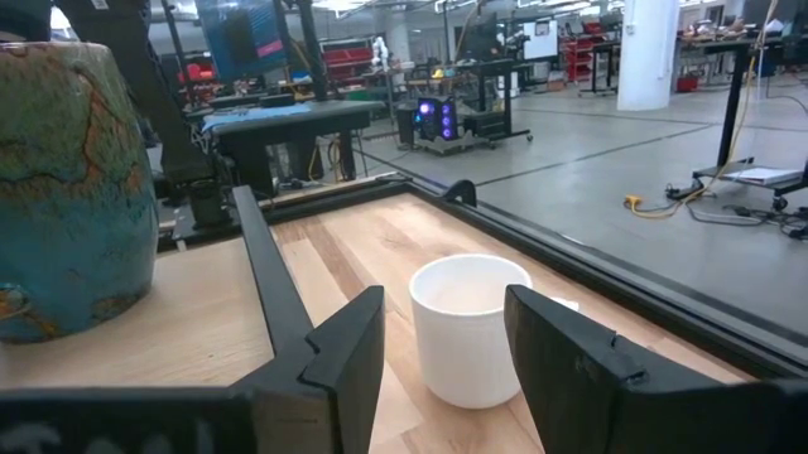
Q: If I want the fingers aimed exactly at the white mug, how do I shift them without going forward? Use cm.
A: right by 3, down by 10
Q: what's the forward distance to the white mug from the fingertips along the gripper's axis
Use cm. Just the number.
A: 13
